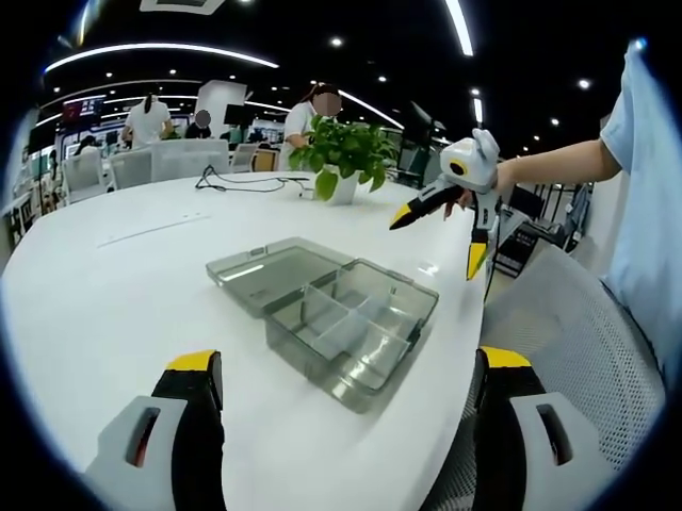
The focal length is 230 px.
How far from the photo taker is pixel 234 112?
2.91m

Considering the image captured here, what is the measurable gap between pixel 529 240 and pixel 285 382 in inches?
125.66

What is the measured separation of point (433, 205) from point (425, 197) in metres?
0.02

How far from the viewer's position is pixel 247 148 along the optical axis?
2.50m

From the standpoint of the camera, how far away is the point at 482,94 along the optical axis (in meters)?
2.99

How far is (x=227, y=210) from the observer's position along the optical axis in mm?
507

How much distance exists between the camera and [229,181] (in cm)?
82.2

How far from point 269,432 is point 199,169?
1.20 meters

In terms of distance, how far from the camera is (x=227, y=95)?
12.592 ft

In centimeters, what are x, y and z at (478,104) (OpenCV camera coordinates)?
(280.8, -319.0, 336.8)

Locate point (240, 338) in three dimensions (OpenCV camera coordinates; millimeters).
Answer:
(-104, 82, 193)

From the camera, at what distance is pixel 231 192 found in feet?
2.21

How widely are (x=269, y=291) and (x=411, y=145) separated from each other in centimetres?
222.3

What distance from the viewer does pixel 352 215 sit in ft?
2.15

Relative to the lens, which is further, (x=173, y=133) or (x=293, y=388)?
(x=173, y=133)

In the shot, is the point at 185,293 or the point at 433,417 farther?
the point at 185,293

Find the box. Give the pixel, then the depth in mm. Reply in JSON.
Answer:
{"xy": [351, 318], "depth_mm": 189}

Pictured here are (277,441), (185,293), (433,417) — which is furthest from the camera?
(185,293)
